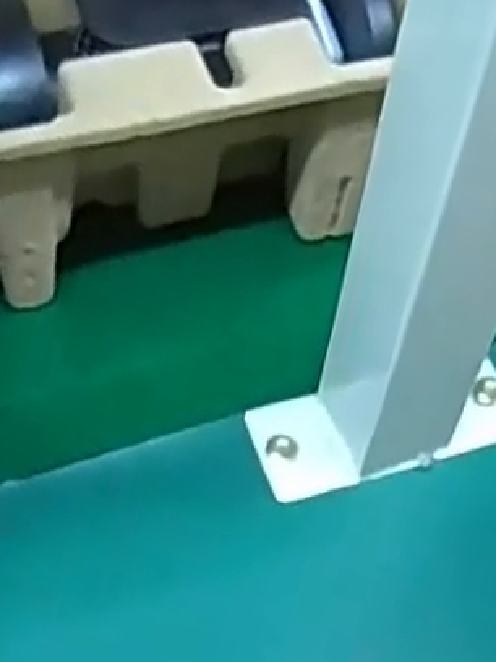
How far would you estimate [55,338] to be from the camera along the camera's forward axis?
49.0cm

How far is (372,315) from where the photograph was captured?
39.6 cm

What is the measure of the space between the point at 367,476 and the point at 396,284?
106 mm

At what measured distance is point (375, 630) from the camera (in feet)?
1.385

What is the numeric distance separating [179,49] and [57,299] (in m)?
0.120

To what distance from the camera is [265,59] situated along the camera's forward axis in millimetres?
437

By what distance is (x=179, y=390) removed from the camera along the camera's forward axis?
1.572ft

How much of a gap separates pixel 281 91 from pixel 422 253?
107mm

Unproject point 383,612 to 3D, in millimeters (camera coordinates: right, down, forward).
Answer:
(46, 96, 426)

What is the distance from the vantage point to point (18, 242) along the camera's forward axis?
0.460 meters

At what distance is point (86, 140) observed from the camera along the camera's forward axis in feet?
1.343

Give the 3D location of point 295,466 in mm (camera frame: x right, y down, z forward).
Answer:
(17, 49, 455)

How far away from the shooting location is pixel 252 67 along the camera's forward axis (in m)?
0.435

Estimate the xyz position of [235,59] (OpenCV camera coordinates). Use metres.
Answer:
(-0.004, -0.095, 0.438)

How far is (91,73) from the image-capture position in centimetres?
42.2
